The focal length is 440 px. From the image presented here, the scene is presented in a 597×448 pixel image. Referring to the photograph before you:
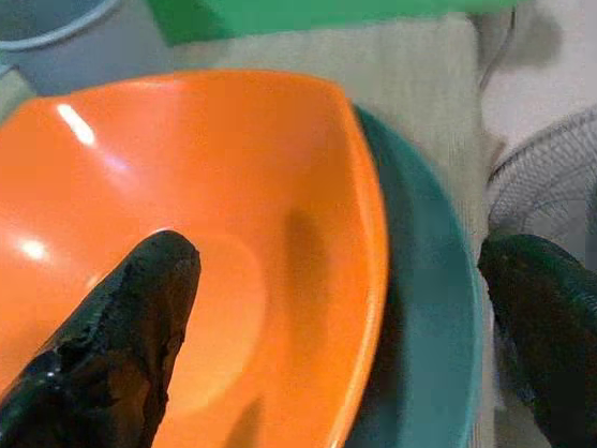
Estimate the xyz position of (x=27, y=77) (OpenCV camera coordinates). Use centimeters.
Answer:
(-13.4, -7.3, 21.7)

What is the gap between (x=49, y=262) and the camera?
8.01 inches

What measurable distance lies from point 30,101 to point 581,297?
0.229 m

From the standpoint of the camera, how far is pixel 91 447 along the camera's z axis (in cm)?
6.4

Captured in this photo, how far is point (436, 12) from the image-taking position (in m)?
0.237

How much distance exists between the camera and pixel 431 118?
215mm

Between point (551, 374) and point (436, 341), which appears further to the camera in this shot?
point (436, 341)

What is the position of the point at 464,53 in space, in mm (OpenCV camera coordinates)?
(91, -93, 232)

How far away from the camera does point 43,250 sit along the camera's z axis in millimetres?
203

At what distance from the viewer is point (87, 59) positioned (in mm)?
209

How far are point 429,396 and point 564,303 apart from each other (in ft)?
0.204

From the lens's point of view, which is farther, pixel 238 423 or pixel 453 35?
pixel 453 35

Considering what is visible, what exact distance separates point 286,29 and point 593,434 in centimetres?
26.0

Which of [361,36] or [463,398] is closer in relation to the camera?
[463,398]

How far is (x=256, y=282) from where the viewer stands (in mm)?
176

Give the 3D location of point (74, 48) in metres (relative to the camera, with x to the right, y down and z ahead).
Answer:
(-0.106, -0.083, 0.205)

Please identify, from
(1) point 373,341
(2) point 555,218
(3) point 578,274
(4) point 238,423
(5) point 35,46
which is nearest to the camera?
(3) point 578,274

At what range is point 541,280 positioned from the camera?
7.8 cm

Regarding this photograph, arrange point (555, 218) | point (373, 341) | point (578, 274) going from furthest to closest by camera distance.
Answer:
point (555, 218)
point (373, 341)
point (578, 274)

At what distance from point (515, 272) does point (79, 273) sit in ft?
0.615

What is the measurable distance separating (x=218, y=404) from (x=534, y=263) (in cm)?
11.9

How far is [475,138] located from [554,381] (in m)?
0.153

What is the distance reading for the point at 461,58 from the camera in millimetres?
231
